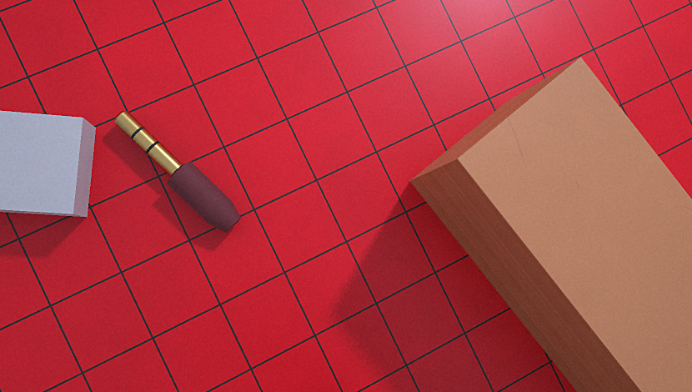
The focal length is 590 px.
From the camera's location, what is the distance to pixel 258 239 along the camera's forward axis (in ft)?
0.741

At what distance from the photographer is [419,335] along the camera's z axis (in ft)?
0.761

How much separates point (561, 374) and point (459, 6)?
15.6 centimetres

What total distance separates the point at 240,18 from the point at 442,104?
8.7 cm

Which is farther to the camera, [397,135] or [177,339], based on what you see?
[397,135]

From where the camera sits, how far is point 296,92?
0.234m

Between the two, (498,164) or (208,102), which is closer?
(498,164)

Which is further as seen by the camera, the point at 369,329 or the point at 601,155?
the point at 369,329

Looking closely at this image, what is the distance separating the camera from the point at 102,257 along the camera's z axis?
0.217 metres

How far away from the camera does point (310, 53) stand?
0.774ft

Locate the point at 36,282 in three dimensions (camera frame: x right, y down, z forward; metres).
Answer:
(-0.111, 0.031, 0.212)

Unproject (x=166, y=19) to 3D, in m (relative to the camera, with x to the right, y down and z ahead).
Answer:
(-0.069, -0.068, 0.229)

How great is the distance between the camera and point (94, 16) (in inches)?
8.84

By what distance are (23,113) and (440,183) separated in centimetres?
14.5

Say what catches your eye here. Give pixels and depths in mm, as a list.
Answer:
- block (579, 236): 185 mm
- plug (183, 177): 212 mm

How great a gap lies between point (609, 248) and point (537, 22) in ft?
0.368

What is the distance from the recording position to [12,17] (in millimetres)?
220

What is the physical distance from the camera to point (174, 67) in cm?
22.7
